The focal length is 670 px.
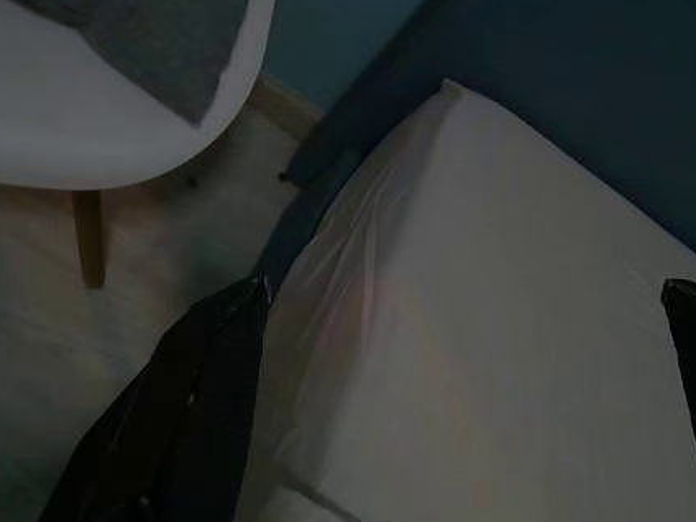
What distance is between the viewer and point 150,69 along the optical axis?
43.9 cm

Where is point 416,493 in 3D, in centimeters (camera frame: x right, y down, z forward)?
(4.5, 15.1, 44.0)

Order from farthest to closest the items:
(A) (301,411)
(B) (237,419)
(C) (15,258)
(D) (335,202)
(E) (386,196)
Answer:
(C) (15,258) > (D) (335,202) > (E) (386,196) > (A) (301,411) > (B) (237,419)

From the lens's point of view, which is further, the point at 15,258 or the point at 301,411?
the point at 15,258

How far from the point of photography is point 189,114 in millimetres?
459

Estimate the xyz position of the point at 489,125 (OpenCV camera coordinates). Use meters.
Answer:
(0.149, -0.143, 0.676)

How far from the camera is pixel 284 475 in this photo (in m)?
0.43

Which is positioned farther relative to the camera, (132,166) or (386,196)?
(386,196)

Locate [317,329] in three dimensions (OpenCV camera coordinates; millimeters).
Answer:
(-23, 52, 521)

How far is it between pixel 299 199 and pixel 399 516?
23.26 inches

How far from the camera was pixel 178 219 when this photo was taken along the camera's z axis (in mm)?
923

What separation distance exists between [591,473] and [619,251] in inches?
10.98

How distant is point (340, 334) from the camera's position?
1.617 ft

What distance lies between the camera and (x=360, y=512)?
0.42 m

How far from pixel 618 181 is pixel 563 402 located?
33.3 centimetres

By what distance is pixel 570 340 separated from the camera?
1.921ft

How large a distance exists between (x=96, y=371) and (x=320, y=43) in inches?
19.83

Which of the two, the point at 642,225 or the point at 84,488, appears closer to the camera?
the point at 84,488

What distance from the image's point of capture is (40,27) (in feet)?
1.49

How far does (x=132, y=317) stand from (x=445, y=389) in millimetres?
513

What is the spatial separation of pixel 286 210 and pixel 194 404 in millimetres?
923

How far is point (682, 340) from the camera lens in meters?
0.10

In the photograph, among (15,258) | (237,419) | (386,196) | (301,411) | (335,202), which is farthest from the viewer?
(15,258)
